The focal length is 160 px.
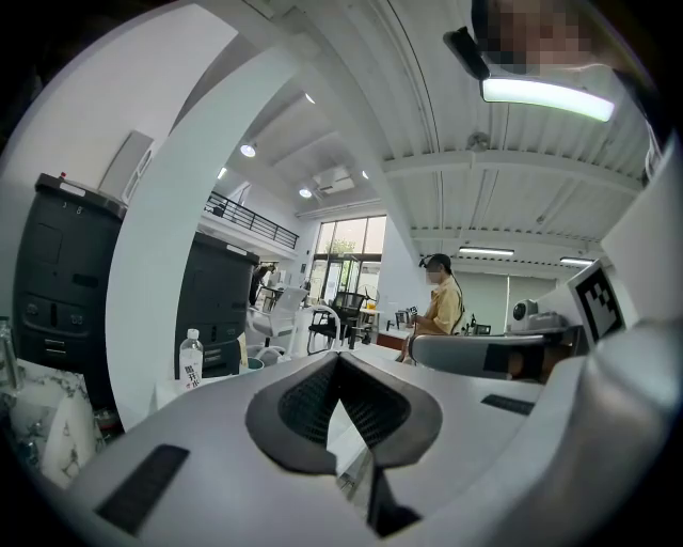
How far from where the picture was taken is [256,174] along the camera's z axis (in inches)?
188.11

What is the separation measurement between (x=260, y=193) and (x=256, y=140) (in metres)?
1.859

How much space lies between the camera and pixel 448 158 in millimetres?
1265

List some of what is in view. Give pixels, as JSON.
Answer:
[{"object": "yellow shirt", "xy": [442, 308]}]

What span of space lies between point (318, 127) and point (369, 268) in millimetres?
4449

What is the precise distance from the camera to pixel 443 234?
2.840 meters

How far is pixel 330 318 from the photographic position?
7.253 ft

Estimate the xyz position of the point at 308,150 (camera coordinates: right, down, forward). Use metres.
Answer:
(-0.903, -3.819, 4.206)

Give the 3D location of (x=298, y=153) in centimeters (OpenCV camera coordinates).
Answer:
(-128.1, -386.9, 437.7)

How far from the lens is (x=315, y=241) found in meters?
6.631

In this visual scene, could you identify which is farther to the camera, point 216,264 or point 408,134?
point 408,134

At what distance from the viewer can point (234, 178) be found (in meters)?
4.486

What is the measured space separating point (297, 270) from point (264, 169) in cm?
417.6

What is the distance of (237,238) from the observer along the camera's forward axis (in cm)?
459.0

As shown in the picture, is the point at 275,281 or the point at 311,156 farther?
the point at 275,281

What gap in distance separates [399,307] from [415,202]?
3.120 m

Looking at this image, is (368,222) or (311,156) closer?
(311,156)

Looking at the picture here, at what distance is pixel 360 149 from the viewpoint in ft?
4.374
